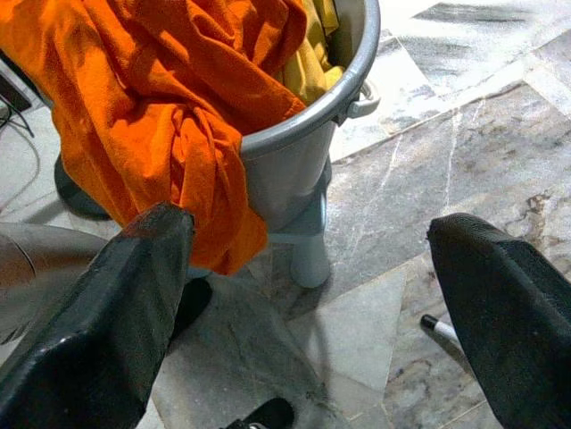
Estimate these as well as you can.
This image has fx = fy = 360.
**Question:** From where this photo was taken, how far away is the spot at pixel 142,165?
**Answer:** 25.4 centimetres

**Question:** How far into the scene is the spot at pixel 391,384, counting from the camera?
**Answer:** 71.7 centimetres

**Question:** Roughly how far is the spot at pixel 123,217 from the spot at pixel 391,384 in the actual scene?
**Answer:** 64.2 centimetres

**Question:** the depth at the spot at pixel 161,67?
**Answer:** 26.8 centimetres

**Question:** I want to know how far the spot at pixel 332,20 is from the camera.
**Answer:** 38.9 centimetres

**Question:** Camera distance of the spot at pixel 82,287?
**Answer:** 6.2 centimetres

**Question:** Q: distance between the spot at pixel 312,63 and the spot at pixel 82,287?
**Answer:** 33.4 centimetres

